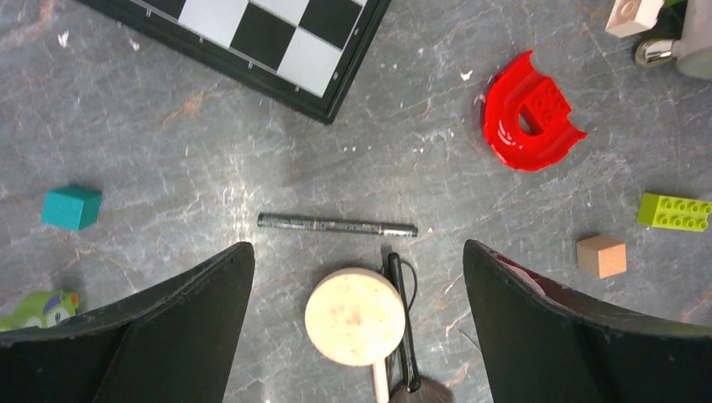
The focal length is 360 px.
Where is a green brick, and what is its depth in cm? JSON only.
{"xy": [673, 213], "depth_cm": 35.9}
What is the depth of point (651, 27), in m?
0.305
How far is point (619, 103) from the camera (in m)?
0.348
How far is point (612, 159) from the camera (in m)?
0.358
